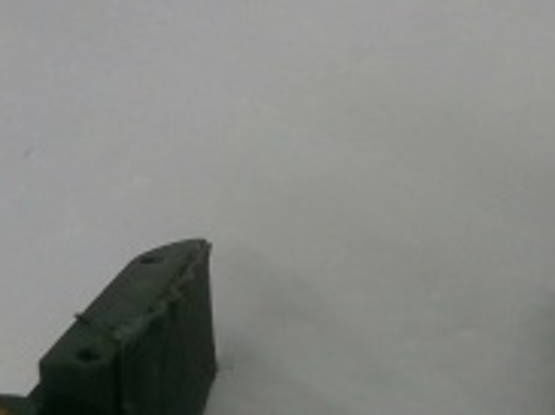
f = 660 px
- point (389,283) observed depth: 11.2 cm
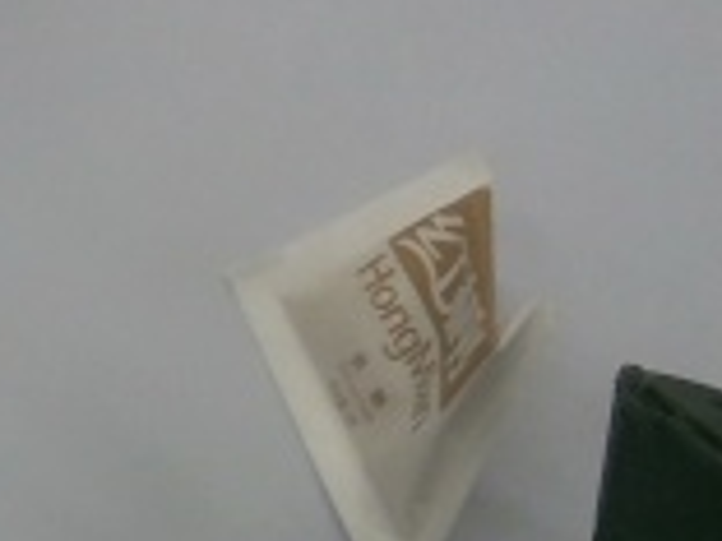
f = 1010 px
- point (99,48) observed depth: 22.7 cm
